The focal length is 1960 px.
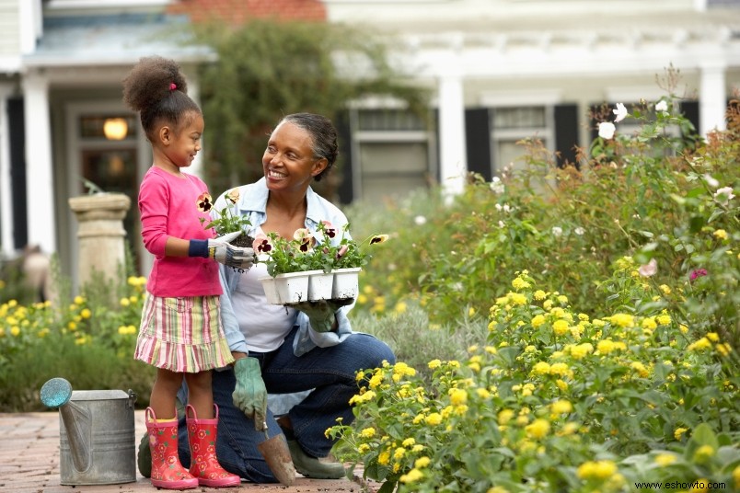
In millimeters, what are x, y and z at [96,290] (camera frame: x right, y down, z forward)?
(-1832, 293, 13082)

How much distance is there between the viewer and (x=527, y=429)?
4.44 meters

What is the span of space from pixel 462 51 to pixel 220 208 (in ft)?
60.9

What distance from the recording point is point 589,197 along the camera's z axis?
929cm

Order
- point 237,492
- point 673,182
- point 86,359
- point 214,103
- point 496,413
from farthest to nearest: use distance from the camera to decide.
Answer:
point 214,103
point 86,359
point 673,182
point 237,492
point 496,413

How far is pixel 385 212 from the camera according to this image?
1792 cm

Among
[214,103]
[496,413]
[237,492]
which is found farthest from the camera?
[214,103]

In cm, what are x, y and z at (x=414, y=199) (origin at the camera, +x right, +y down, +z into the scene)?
(41, -43, 1783)

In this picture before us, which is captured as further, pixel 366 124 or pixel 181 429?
pixel 366 124

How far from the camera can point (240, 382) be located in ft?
22.0

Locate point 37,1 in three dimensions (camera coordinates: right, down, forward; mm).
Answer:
(-4303, -3172, 25282)

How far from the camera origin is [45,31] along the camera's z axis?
83.9 ft

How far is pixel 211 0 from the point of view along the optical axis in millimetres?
25383

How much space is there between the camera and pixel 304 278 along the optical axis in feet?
21.0

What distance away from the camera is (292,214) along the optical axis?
7290 mm

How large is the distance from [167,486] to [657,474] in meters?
2.84

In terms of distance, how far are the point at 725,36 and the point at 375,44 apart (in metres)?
4.50

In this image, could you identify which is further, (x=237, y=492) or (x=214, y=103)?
(x=214, y=103)

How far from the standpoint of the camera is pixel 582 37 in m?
25.3

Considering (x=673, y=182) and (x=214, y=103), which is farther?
(x=214, y=103)

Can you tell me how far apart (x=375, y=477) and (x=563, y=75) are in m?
20.4

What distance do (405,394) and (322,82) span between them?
18381 mm

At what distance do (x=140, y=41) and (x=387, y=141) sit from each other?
4048 mm
